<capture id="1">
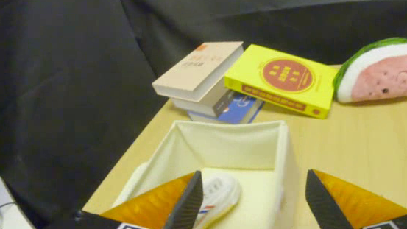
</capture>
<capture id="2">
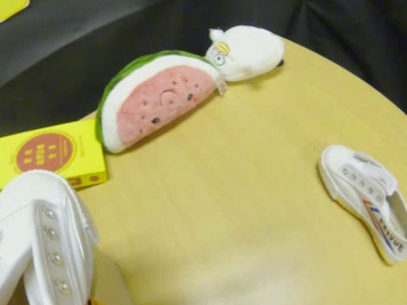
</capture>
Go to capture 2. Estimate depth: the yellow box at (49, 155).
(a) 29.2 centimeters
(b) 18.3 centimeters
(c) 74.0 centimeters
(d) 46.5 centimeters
(d) 46.5 centimeters
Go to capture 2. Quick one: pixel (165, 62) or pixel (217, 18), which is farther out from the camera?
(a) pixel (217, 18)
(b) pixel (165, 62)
(a) pixel (217, 18)
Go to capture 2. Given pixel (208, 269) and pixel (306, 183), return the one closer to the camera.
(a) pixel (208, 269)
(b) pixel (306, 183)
(a) pixel (208, 269)
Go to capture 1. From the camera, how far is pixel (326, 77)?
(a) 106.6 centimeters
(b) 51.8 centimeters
(b) 51.8 centimeters
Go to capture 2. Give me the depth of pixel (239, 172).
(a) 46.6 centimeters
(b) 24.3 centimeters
(a) 46.6 centimeters
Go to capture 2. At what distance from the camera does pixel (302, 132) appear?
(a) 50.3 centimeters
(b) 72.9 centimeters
(a) 50.3 centimeters
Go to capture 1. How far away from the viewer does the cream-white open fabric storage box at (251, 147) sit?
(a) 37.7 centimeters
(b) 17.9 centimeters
(a) 37.7 centimeters
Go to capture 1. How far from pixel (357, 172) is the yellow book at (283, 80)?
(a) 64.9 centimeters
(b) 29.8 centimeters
(b) 29.8 centimeters
